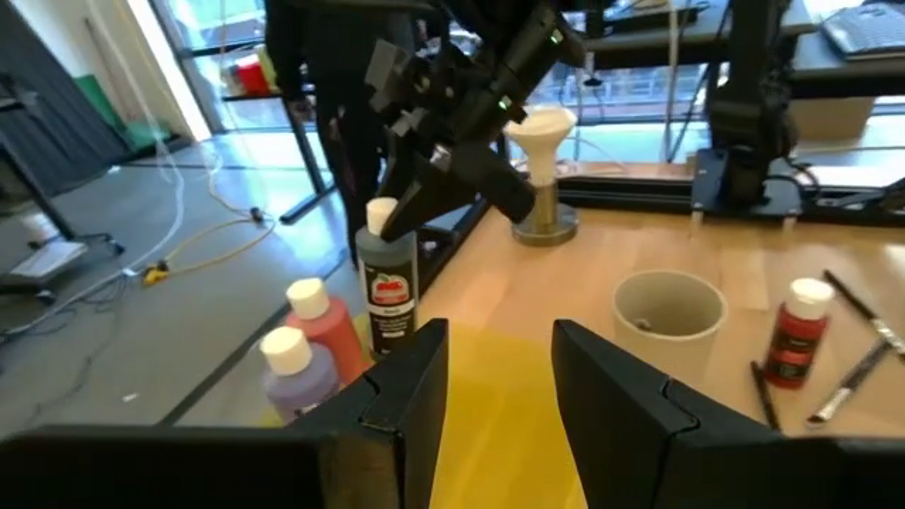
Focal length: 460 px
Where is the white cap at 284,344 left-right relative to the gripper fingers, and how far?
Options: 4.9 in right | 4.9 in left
4.9 in left
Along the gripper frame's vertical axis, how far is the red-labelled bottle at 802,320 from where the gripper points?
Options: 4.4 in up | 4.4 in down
4.4 in down
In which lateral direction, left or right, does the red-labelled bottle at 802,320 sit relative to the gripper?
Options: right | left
right
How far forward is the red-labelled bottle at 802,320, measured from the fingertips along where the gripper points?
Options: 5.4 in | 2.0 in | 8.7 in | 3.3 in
8.7 in
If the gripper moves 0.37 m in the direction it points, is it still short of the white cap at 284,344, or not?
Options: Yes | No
No
